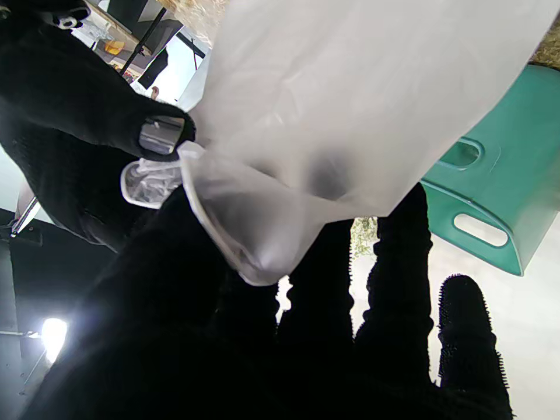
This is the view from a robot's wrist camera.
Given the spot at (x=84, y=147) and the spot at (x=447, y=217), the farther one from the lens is the spot at (x=447, y=217).
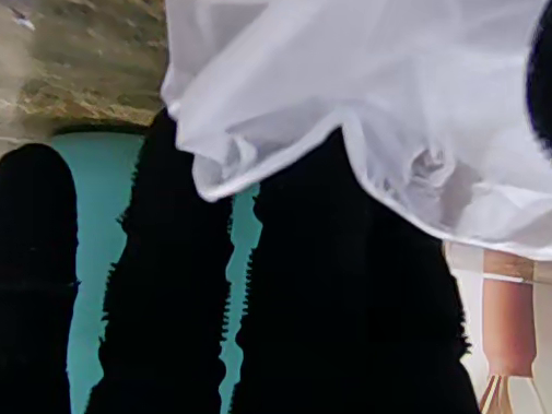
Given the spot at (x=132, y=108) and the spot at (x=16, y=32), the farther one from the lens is the spot at (x=132, y=108).
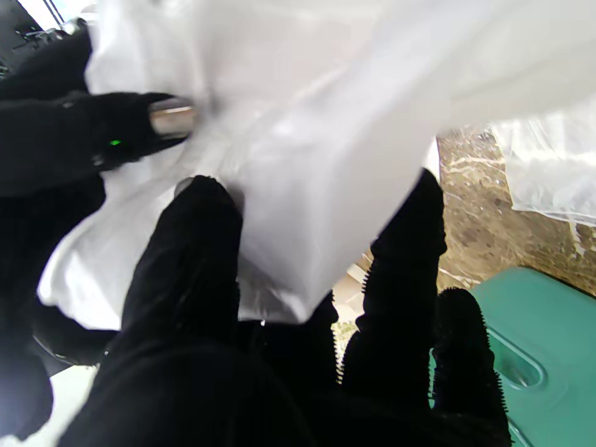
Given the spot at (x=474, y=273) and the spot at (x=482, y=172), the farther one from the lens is the spot at (x=474, y=273).
